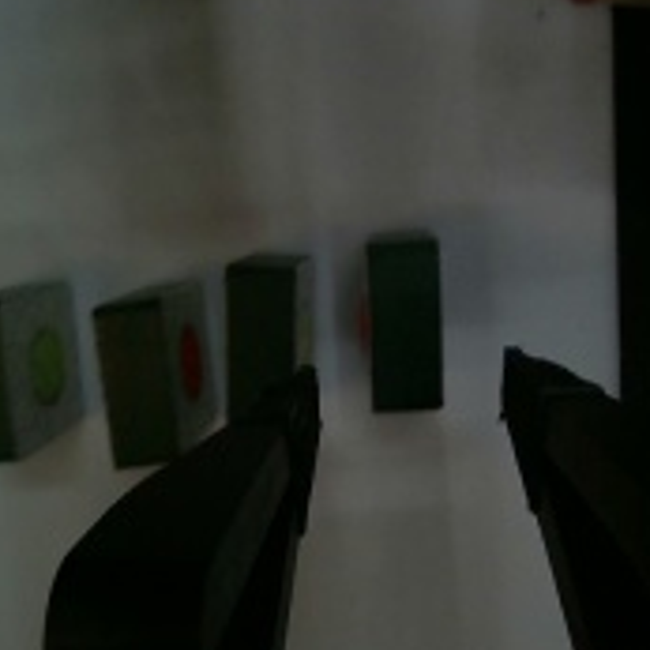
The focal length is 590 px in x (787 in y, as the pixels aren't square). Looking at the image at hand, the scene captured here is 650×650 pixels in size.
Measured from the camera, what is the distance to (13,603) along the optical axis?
22.6 cm

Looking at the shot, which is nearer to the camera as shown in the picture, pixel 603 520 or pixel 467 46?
pixel 603 520

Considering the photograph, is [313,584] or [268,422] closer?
[268,422]

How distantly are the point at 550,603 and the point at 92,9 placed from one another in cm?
21.7

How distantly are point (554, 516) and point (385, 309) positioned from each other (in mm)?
72

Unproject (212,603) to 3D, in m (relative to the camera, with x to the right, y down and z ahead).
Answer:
(-0.014, 0.026, 0.075)

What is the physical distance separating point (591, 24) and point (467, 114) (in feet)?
0.14

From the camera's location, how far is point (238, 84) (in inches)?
7.60

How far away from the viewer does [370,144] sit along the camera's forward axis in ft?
0.62

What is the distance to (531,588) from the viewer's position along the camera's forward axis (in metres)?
0.20

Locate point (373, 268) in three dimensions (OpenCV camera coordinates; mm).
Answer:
(14, -12, 171)

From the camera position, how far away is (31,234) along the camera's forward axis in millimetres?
207

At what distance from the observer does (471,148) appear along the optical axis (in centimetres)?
18.7

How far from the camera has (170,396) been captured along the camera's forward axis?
0.18m

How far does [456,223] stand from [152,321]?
9.7 cm

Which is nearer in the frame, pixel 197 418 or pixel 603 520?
pixel 603 520

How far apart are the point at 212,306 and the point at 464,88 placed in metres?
0.10

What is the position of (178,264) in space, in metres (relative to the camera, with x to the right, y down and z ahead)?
(-0.049, -0.015, 0.202)

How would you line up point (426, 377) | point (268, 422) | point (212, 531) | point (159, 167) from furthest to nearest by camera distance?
1. point (159, 167)
2. point (426, 377)
3. point (268, 422)
4. point (212, 531)

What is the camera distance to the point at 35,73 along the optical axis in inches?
7.88

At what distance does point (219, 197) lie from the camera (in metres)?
0.20

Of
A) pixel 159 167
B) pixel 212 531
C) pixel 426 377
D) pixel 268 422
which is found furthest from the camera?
pixel 159 167

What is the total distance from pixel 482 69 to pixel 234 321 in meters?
0.10
